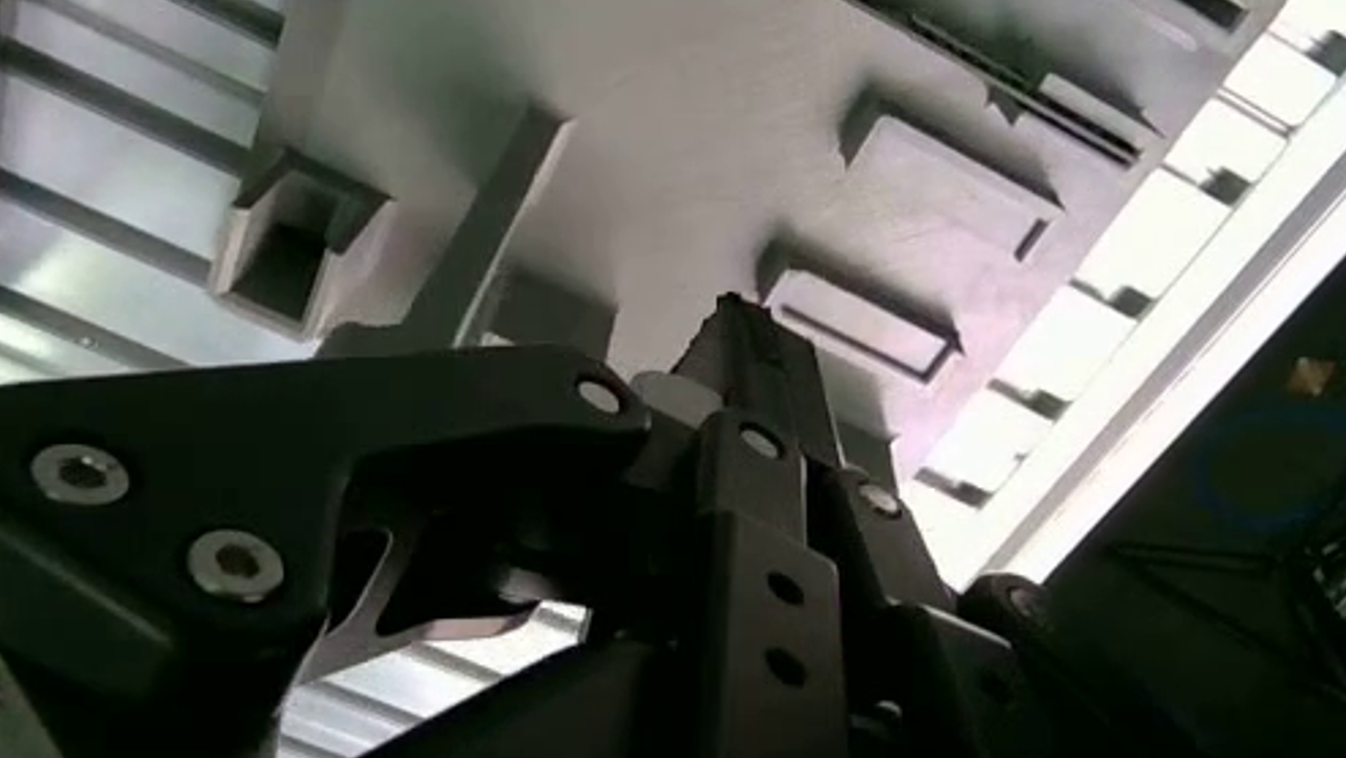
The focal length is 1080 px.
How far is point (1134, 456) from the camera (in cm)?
33.8
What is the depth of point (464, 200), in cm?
29.8
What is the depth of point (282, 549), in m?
0.08
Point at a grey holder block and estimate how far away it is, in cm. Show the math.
Position in the image: (301, 241)
Endpoints: (262, 321), (337, 172)
Apparent size = sqrt((337 - 262)^2 + (321 - 172)^2) = 167 px
True size: about 4.6 cm
Depth = focal length * true size / apparent size = 1080 * 4.6 / 167 = 29.7 cm
